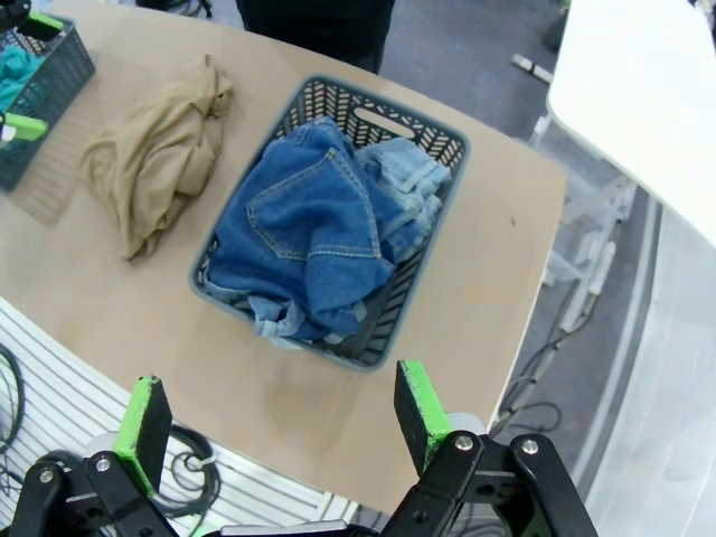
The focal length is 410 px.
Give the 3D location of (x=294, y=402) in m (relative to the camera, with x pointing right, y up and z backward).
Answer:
(-0.081, -0.161, -0.500)

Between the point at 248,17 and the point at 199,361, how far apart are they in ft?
2.15

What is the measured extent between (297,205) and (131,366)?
33.6 cm

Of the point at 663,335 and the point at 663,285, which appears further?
the point at 663,285

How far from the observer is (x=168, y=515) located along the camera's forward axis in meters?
0.56

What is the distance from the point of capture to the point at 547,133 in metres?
1.56

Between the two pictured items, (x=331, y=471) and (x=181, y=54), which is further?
(x=181, y=54)

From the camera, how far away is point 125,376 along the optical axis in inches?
18.98

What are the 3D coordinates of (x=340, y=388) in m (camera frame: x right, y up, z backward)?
(-0.022, -0.144, -0.508)

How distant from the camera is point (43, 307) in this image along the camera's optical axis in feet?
1.59

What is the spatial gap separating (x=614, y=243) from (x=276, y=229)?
1.74 metres

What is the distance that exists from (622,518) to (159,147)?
66.83 inches

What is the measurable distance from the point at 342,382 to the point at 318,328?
134 mm

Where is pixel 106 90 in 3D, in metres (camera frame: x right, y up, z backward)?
(-0.439, 0.327, -0.560)

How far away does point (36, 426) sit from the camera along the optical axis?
22.31 inches

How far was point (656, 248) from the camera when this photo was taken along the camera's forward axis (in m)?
1.56

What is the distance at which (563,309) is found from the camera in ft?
5.00

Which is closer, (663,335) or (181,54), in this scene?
(181,54)

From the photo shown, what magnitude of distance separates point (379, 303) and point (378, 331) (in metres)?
0.06

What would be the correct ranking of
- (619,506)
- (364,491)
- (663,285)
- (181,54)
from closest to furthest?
(364,491) → (181,54) → (619,506) → (663,285)

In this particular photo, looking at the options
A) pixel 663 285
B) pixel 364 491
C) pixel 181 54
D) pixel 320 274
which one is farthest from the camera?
pixel 663 285

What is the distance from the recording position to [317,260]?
1.144 feet

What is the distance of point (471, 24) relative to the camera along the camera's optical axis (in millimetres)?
1747
